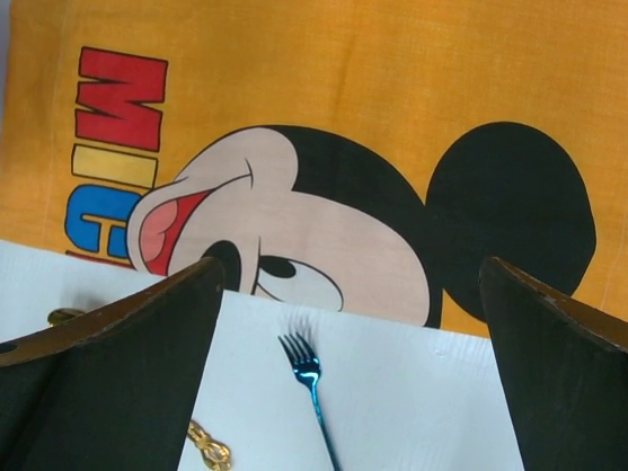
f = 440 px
Left or right of the gripper: the fork located at (307, 372)? -> Left
What is the projected distance from the fingertips to the fork located at (307, 372) along the approach direction (millimetres)? -> 53mm
